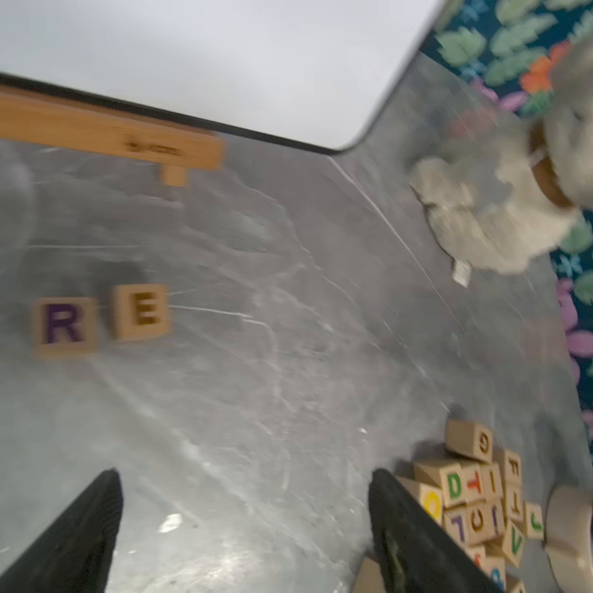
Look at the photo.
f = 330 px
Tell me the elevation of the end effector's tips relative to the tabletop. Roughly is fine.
about 140 mm

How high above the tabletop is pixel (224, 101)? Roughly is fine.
about 65 mm

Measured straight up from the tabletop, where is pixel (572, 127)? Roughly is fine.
about 149 mm

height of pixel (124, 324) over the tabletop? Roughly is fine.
about 29 mm

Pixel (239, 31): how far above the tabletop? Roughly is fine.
about 98 mm

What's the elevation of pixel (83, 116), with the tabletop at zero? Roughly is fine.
about 59 mm

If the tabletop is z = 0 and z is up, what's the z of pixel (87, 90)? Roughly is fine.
about 55 mm

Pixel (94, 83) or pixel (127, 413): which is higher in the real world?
pixel (94, 83)

